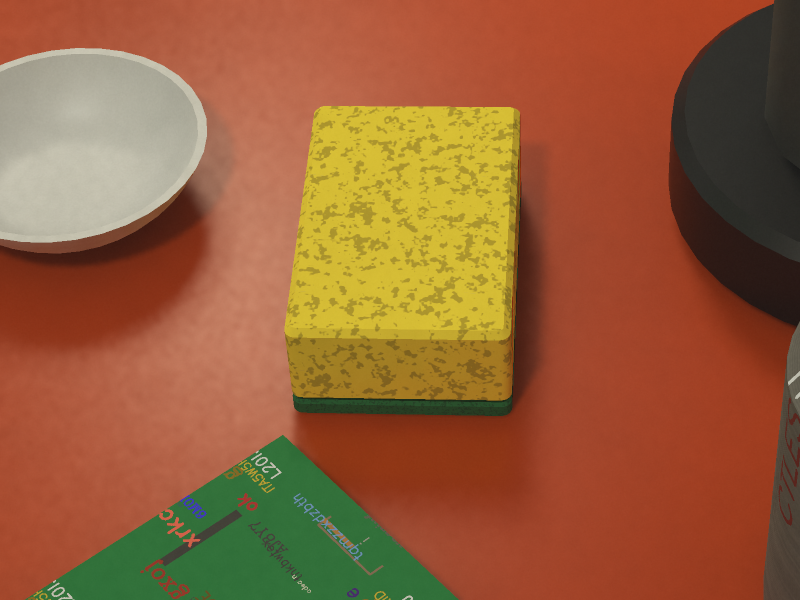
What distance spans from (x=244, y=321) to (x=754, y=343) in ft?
0.518

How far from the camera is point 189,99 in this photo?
75.1 centimetres

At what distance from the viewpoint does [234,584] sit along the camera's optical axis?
24.71 inches

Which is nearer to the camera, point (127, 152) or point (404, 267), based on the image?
point (404, 267)

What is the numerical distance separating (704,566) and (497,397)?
0.265 feet

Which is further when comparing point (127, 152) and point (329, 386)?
point (127, 152)

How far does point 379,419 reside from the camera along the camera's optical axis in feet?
2.240

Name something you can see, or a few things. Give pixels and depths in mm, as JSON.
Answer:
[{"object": "sponge", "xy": [407, 262], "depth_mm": 677}]

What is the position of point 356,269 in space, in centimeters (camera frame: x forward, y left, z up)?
(67.6, 1.3, 0.9)

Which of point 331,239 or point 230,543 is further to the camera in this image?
point 331,239

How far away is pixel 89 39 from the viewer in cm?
81.4

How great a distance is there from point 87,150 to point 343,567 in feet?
0.675

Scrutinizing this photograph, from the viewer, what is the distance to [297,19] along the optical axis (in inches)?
32.15

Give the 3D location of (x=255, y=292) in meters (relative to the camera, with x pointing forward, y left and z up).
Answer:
(0.722, 0.046, 0.002)

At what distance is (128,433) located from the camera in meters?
0.684

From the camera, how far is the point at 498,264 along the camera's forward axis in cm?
67.5

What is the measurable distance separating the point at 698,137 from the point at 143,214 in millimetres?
175

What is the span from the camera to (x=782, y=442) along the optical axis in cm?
57.2
